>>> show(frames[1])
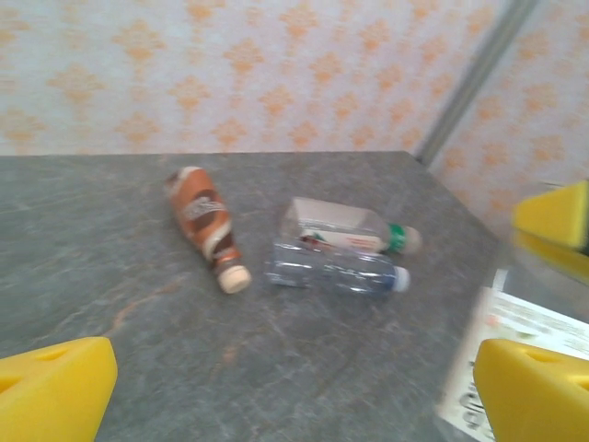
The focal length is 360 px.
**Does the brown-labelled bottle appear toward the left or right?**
left

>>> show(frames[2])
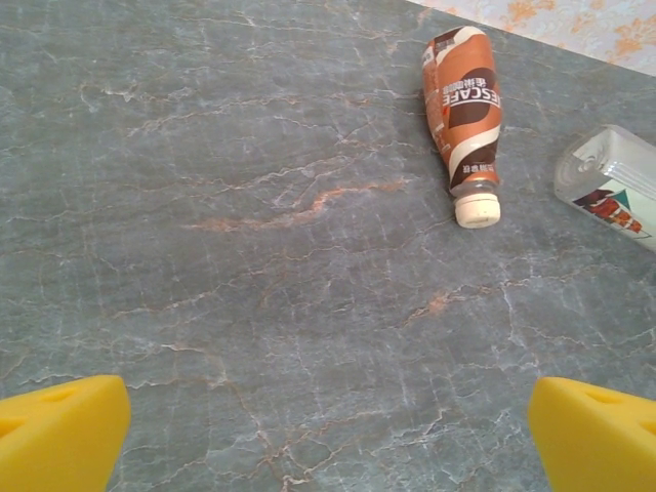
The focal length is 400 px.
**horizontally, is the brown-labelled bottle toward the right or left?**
right

